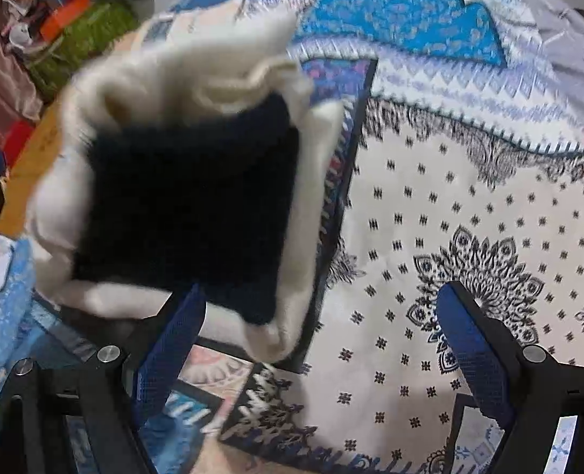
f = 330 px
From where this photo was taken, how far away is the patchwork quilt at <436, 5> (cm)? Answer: approximately 33.4 cm
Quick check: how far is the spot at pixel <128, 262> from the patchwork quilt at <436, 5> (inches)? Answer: approximately 18.1 in
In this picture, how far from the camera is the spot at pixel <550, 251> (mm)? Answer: approximately 190 mm
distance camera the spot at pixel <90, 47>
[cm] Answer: approximately 114.5 cm
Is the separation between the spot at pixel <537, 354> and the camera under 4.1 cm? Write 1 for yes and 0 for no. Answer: 0
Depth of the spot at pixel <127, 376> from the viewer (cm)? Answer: approximately 6.8 cm
